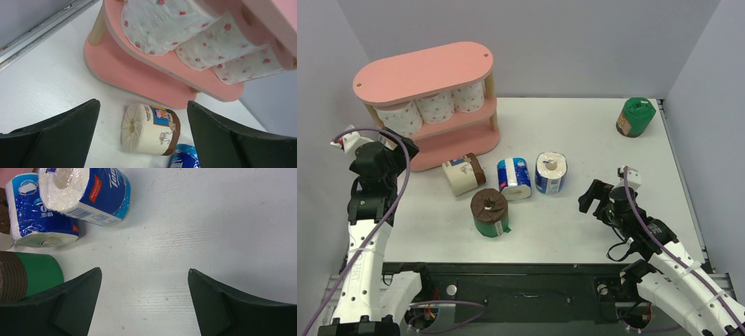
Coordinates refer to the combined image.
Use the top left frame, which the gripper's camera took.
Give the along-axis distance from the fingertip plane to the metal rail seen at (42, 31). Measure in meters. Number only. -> 0.252
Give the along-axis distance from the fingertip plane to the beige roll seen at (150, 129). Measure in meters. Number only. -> 0.053
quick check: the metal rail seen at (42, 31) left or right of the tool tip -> left
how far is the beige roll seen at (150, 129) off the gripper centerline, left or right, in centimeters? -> 1.1 right
